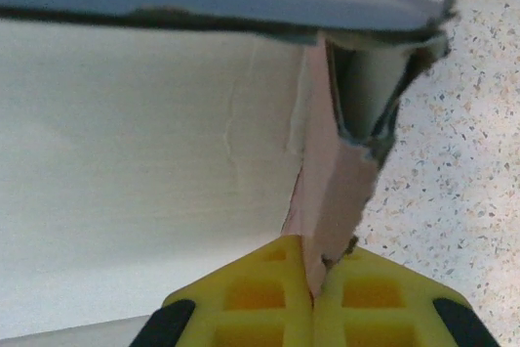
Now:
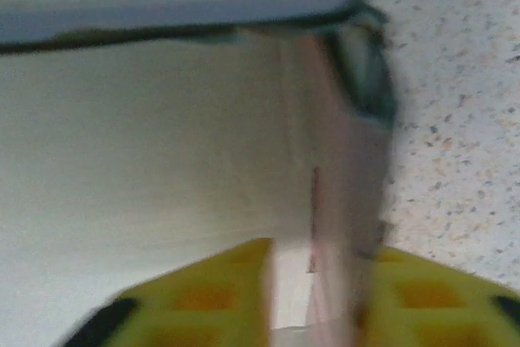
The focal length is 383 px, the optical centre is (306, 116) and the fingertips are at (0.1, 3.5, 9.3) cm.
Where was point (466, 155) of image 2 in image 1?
[403, 136]
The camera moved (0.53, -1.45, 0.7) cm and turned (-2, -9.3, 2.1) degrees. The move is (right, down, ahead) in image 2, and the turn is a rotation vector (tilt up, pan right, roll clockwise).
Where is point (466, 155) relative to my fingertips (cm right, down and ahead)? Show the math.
In image 1: (403, 136)
Lens distortion: small
Corrected for the turn = (403, 136) rotated by (2, 9.3, -2.1) degrees = (473, 118)
Disparity in y = 118 - 155 = -37 px
Pixels from centre = 118 - 116 = 2 px
Depth = (focal length × move down - pixels from centre × move ahead) / disparity = (383 × (-1.45) - 2 × 0.7) / (-37) = (-555.35 - 1.4) / (-37) = -556.75 / (-37) = 15.0 cm
Right of the camera = (x - centre x) × depth / focal length = (466 - 306) × 15.0 / 383 = 6.3 cm
Down from the camera = (y - centre y) × depth / focal length = (155 - 116) × 15.0 / 383 = 1.5 cm
From the fingertips = (right, down, depth) - fingertips = (6.3, 1.5, 15.0) - (0.1, 3.5, 9.3) = (6.2, -2.0, 5.7) cm
Between the fingers? no
